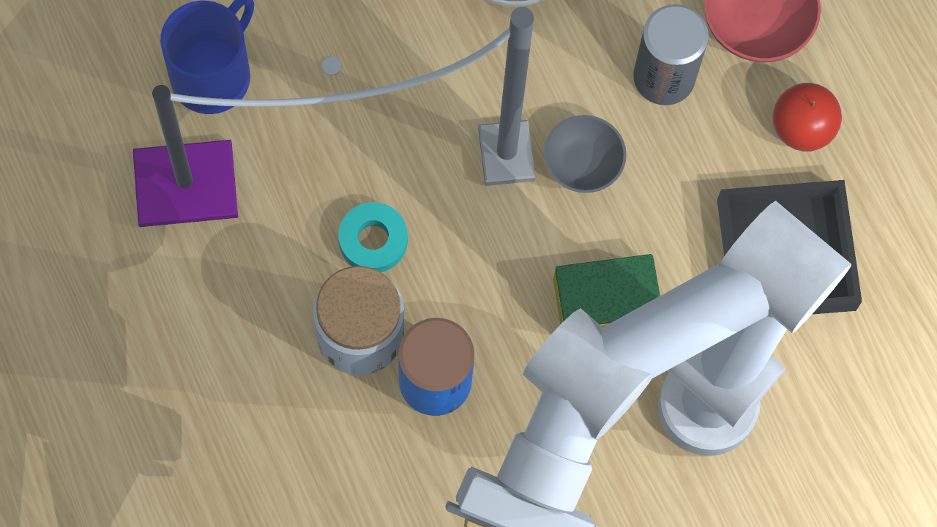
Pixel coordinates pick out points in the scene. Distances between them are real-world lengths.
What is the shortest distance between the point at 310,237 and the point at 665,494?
450 mm

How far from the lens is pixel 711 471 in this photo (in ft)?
7.908

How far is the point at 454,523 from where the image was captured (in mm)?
2388

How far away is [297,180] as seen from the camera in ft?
8.174

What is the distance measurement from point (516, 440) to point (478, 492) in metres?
0.056

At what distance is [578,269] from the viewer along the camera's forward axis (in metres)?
2.428

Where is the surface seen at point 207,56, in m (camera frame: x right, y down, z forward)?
(-0.276, -0.218, 2.526)

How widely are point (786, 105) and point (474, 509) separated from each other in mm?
668

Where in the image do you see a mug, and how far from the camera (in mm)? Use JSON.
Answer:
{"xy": [207, 52], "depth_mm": 2527}

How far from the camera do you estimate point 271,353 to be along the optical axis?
95.89 inches

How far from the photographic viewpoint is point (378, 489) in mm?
2396

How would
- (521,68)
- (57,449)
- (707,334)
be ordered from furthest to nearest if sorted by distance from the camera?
(57,449) → (521,68) → (707,334)

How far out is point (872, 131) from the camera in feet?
8.279

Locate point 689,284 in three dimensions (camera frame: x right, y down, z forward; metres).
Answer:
(0.186, 0.018, 2.009)

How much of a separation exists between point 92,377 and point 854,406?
77.5cm

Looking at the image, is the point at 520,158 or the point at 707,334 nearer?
the point at 707,334

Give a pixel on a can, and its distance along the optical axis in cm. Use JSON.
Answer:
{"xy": [670, 54], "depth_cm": 241.2}

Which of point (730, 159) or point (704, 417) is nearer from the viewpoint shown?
point (704, 417)

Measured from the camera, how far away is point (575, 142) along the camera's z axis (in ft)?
8.225
